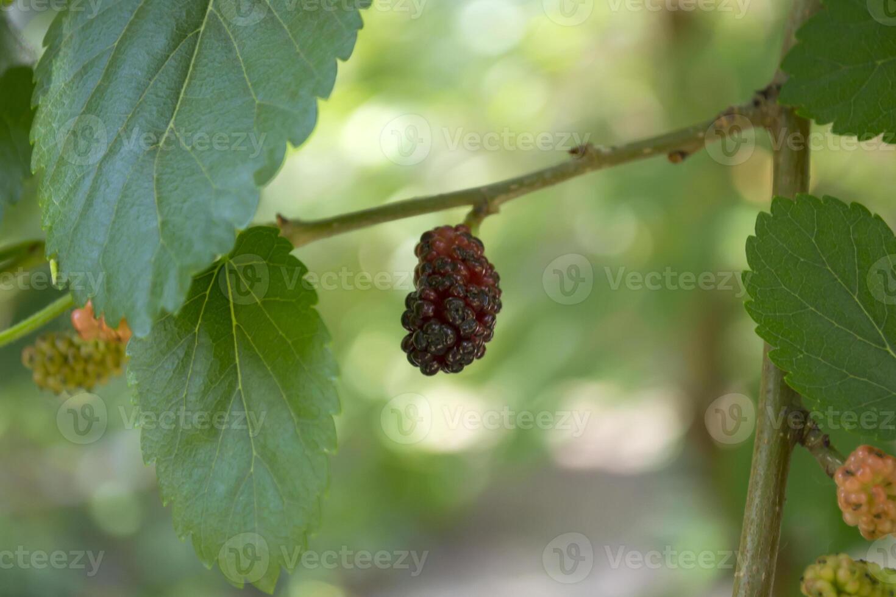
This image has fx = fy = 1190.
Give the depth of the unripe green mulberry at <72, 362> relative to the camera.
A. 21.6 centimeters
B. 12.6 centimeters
A
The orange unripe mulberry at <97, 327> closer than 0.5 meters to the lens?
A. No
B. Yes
B
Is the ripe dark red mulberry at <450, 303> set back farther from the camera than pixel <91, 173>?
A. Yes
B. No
A
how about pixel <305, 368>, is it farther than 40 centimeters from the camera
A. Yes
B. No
B
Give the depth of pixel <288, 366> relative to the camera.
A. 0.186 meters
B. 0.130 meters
A
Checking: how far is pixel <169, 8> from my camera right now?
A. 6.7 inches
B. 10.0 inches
A
